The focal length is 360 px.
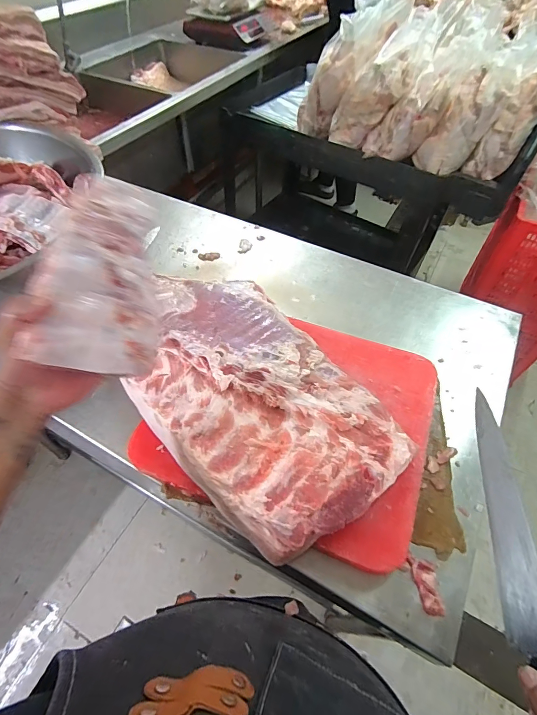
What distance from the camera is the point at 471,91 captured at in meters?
1.060

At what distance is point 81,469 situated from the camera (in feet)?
4.516

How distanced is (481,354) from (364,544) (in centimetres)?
41.6

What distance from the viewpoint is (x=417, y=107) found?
3.631 feet

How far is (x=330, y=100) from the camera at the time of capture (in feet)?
4.154

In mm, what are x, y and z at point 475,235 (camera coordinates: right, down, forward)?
(1336, -784, 2349)

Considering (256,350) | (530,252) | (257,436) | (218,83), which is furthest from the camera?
(218,83)

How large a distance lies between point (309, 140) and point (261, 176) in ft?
2.727

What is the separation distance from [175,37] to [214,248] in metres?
1.627

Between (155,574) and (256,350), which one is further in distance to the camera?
(155,574)

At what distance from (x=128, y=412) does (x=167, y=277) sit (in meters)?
0.277

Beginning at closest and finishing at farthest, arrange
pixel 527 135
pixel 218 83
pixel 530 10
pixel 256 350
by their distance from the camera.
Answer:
1. pixel 256 350
2. pixel 527 135
3. pixel 218 83
4. pixel 530 10

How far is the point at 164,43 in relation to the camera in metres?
1.771

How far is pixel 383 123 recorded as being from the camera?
3.951 ft

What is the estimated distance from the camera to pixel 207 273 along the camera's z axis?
782 mm

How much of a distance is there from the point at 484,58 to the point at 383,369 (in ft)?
3.332

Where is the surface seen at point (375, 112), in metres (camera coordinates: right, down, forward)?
(0.349, -0.796, 1.184)

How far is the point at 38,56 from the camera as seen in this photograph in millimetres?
819

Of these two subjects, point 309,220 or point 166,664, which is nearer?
point 166,664

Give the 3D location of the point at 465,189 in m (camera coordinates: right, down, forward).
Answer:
(0.648, -0.552, 1.197)

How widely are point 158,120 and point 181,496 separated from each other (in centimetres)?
129.5

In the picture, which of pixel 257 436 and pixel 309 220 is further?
pixel 309 220

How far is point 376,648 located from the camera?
3.776 ft
